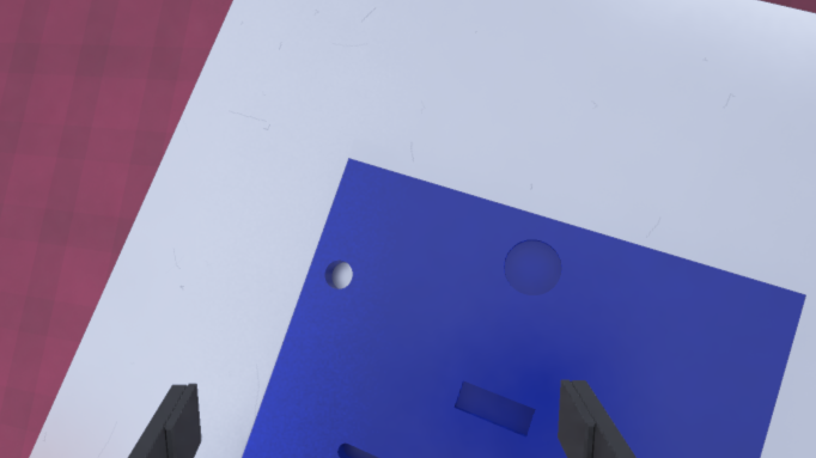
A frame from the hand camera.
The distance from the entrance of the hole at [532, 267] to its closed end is 4 mm.
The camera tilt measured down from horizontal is 75°.
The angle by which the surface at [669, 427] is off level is 0°.
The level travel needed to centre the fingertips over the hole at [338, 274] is 64 mm.
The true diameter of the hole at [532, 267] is 22 mm.
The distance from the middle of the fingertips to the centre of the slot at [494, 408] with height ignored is 20 mm.
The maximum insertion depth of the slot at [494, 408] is 4 mm.
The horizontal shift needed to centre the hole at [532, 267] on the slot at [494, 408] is 57 mm.
